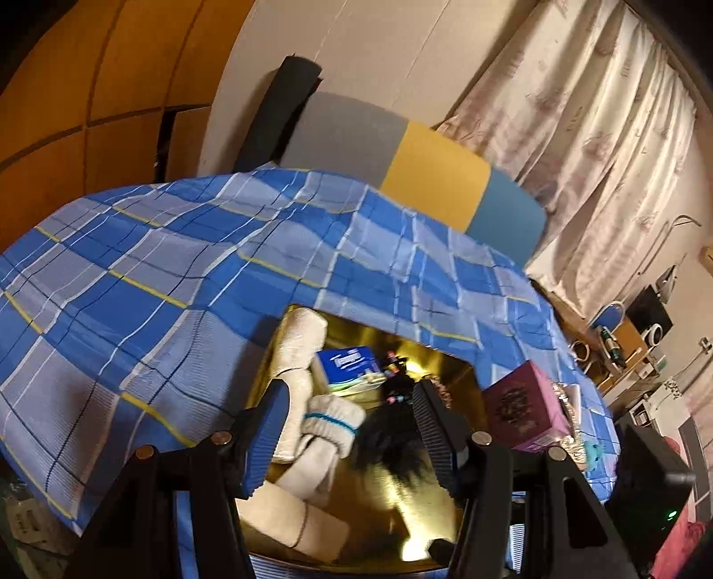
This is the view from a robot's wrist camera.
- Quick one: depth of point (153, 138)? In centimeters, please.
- 65.2 centimeters
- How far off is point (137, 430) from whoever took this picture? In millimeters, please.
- 175 millimeters
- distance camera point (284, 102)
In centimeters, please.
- 81.5 centimeters
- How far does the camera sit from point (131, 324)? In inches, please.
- 10.2 inches
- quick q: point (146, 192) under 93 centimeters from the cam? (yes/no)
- yes
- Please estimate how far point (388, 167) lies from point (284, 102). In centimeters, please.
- 49.5 centimeters
